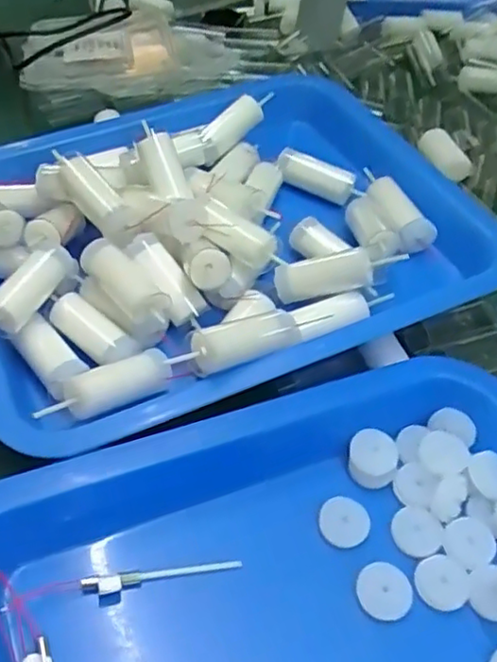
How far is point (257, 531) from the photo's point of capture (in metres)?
0.269

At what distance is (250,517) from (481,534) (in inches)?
3.87

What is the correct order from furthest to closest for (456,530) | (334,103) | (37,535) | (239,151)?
(334,103) → (239,151) → (456,530) → (37,535)

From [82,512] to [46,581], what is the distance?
28mm

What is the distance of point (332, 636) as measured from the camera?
247mm

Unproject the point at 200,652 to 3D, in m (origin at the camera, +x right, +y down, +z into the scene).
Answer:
(-0.018, 0.118, 0.233)

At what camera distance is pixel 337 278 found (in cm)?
32.9

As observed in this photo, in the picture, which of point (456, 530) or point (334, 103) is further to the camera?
point (334, 103)

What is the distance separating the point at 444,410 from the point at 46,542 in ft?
0.621

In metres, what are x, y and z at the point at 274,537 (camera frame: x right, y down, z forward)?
(0.010, 0.087, 0.269)

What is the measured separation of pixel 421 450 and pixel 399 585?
6.4cm

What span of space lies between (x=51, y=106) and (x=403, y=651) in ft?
1.373

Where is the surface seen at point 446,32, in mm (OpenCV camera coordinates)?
(196, -298, 650)

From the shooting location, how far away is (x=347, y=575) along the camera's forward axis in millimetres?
264

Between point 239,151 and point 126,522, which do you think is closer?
point 126,522

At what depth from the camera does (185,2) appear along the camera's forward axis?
0.660 metres

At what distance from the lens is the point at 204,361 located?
281mm

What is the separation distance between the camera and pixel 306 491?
0.286m

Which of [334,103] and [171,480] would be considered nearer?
[171,480]

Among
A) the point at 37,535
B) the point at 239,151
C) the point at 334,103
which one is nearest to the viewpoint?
the point at 37,535

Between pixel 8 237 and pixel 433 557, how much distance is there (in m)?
0.254

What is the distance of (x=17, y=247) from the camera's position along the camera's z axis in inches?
13.05

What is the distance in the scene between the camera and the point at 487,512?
11.24 inches
